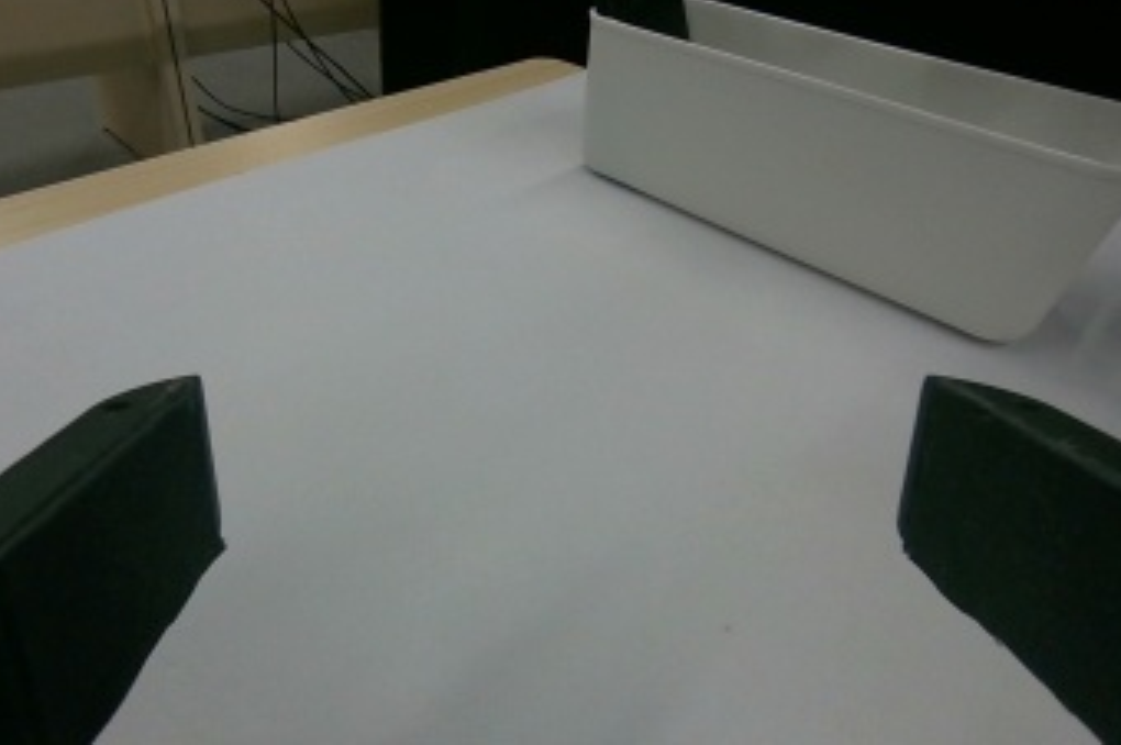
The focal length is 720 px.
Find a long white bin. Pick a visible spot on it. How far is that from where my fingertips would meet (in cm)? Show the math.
Where the fingertips would meet: pixel (561, 397), depth ≈ 11.4 cm
Long white bin: pixel (941, 176), depth ≈ 31.6 cm
Ahead = object depth - fingertip depth = 31.6 - 11.4 = 20.2 cm
Right of the fingertips ≈ 18.6 cm
Down from the fingertips ≈ -8.5 cm
Distance = √(ahead² + right² + down²) = √(20.2² + 18.6² + (-8.5)²) = 28.7 cm
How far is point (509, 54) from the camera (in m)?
1.408
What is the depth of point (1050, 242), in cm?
30.1
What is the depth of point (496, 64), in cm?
145.0
